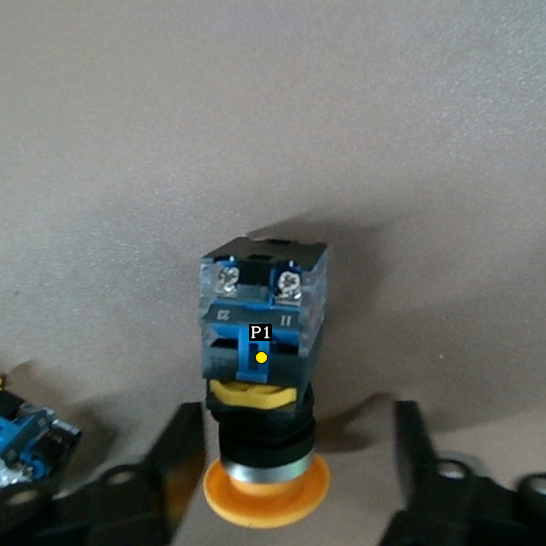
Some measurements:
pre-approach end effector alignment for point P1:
0.3 inches to the left, 1.3 inches up.
